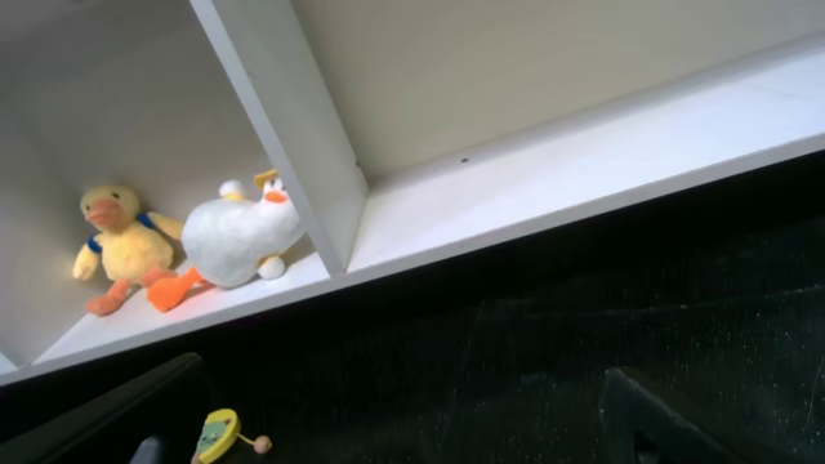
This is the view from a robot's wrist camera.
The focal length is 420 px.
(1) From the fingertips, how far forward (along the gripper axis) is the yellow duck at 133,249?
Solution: 28.9 cm
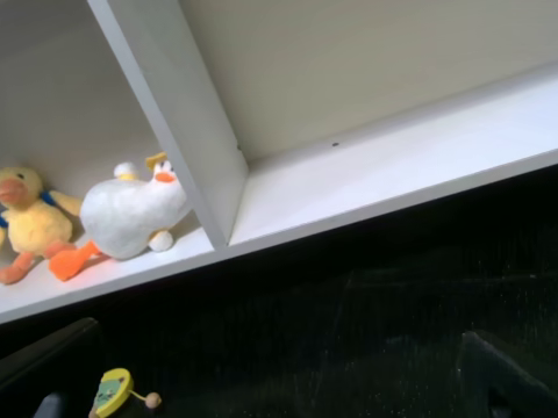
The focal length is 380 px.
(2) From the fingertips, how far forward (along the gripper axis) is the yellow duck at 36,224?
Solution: 28.9 cm
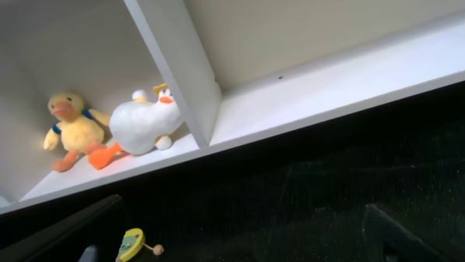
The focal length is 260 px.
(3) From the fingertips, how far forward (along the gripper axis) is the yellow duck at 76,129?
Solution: 29.0 cm
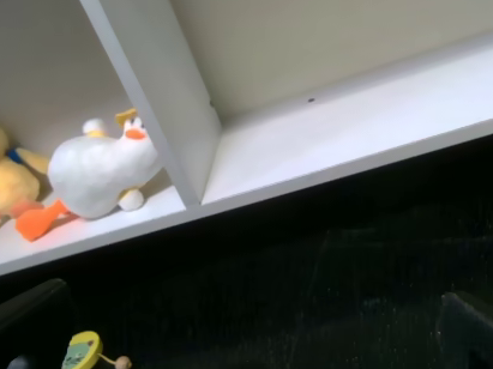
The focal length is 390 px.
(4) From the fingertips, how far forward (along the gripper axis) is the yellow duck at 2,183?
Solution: 28.8 cm
